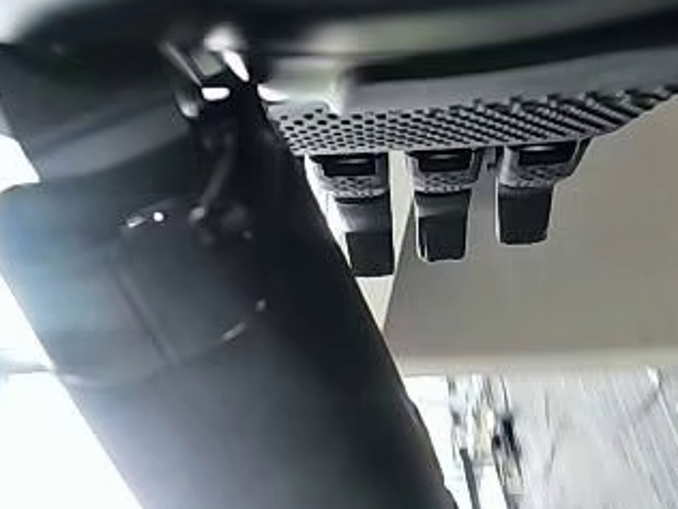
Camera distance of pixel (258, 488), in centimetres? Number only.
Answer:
6.8
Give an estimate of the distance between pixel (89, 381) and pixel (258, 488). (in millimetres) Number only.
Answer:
21
